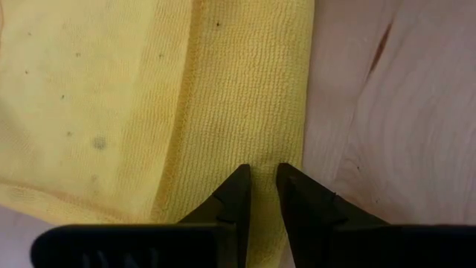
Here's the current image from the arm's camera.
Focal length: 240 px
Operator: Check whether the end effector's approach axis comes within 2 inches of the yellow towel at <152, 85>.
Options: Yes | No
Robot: No
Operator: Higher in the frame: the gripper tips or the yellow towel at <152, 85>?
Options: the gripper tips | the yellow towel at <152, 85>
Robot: the yellow towel at <152, 85>
